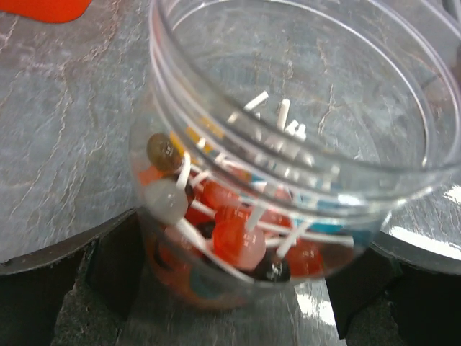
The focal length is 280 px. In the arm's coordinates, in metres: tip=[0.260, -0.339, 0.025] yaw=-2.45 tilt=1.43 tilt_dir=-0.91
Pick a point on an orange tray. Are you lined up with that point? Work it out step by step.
Orange tray: at (50, 11)
Going straight down, the gripper lands at: (226, 220)
Offset right in the image ≈ -0.133 m
Offset up in the image ≈ 0.144 m
Image right, in the arm's axes = (cos(yaw), sin(yaw)) = (cos(-2.45), sin(-2.45)) = (-0.770, -0.638)
Image up, in the arm's axes = (-sin(yaw), cos(yaw)) = (0.638, -0.770)
Move = offset right · image right + offset up · image up = -0.133 · (-0.770, -0.638) + 0.144 · (0.638, -0.770) = (0.194, -0.026) m
New position = tip + move = (0.260, -0.339) + (0.194, -0.026) = (0.454, -0.365) m
Length of the move = √(0.194² + (-0.026)²) = 0.196 m
Lined up (within 0.02 m)? 0.196 ≥ 0.02, so no
